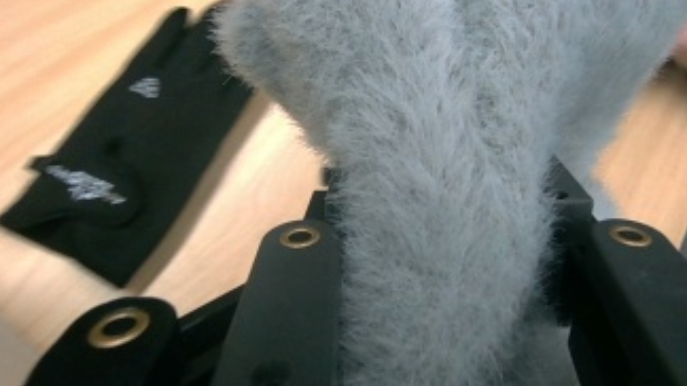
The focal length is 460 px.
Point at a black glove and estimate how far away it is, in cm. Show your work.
Pixel: (102, 200)
Edge pixels: (62, 252), (211, 29)
Apparent size = sqrt((211 - 62)**2 + (252 - 29)**2) = 268 px
Physical size ~ 17.9 cm
Distance from the camera = focal length * physical size / apparent size = 460 * 17.9 / 268 = 30.7 cm
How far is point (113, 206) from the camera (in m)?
0.280
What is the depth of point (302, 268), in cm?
6.8
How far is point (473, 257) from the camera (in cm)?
7.7
